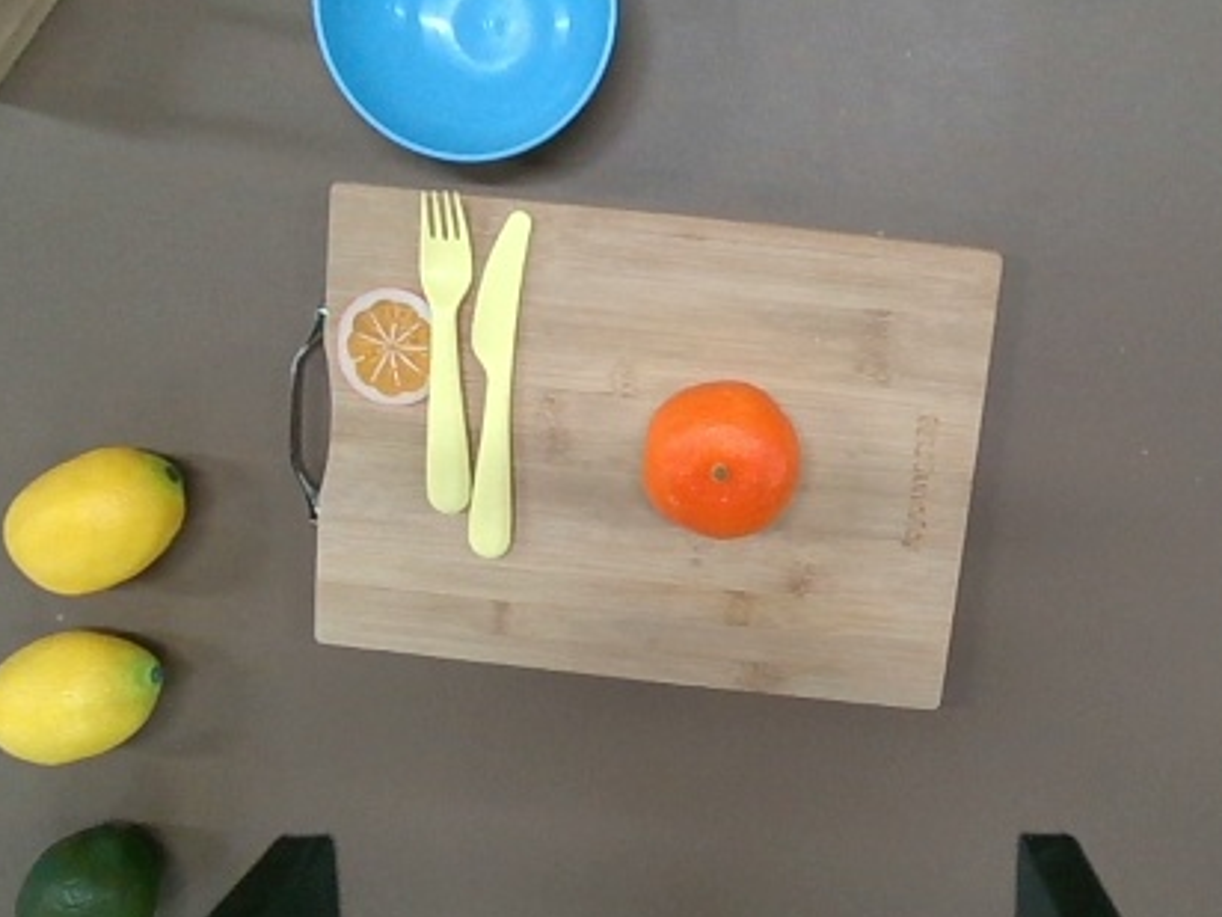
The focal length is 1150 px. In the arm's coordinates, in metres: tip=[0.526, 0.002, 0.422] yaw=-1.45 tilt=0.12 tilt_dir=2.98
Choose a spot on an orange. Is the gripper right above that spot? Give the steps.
Orange: at (722, 440)
Going straight down, the gripper lands at: (759, 388)
Error right in the picture ≈ -0.016 m
Error up in the picture ≈ -0.018 m
Picture right, in the arm's axes = (cos(yaw), sin(yaw)) = (cos(-1.45), sin(-1.45)) = (0.121, -0.993)
Picture up, in the arm's axes = (-sin(yaw), cos(yaw)) = (0.993, 0.121)
Move = error right · picture right + error up · picture up = -0.016 · (0.121, -0.993) + (-0.018) · (0.993, 0.121) = (-0.020, 0.014) m
Goal = tip + move = (0.526, 0.002) + (-0.020, 0.014) = (0.506, 0.016) m
Distance to move = √((-0.020)² + 0.014²) = 0.024 m
Lined up (within 0.02 m)? 0.024 ≥ 0.02, so no
